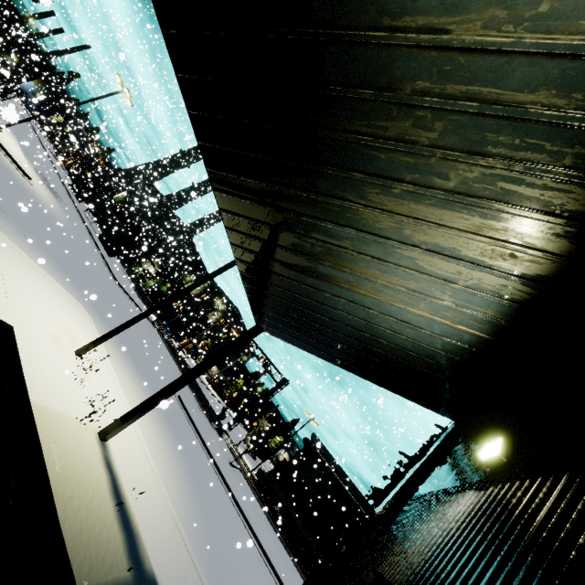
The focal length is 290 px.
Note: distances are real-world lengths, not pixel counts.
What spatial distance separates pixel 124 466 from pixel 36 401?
3.21 metres

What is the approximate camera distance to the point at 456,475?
14.6ft

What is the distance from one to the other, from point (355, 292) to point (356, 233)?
4.94ft

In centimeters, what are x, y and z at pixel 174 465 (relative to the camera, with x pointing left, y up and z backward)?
(519, -759, -1281)

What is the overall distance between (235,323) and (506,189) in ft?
239

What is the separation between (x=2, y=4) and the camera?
224ft

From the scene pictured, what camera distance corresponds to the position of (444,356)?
5906mm

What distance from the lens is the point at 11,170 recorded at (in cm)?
1905

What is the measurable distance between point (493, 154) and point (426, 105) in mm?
861

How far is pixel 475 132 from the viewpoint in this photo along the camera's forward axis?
2.97 metres

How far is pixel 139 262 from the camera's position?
6156cm

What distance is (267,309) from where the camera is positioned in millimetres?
8414

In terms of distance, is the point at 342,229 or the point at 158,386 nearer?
the point at 342,229

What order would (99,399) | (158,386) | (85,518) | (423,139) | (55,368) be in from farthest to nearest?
(158,386) > (99,399) > (55,368) > (85,518) > (423,139)

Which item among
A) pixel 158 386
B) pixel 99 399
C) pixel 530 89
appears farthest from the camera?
pixel 158 386

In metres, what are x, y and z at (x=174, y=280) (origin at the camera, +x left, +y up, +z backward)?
(29.04, 3.03, -71.75)

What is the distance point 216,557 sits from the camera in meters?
10.9

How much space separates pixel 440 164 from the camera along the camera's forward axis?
3.36 metres

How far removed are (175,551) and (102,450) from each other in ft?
11.0

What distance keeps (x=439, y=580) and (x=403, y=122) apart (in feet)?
14.2

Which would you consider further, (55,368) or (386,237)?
(55,368)

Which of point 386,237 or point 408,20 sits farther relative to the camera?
point 386,237

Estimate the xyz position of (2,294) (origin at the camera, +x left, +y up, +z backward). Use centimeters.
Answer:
(776, -6, -782)
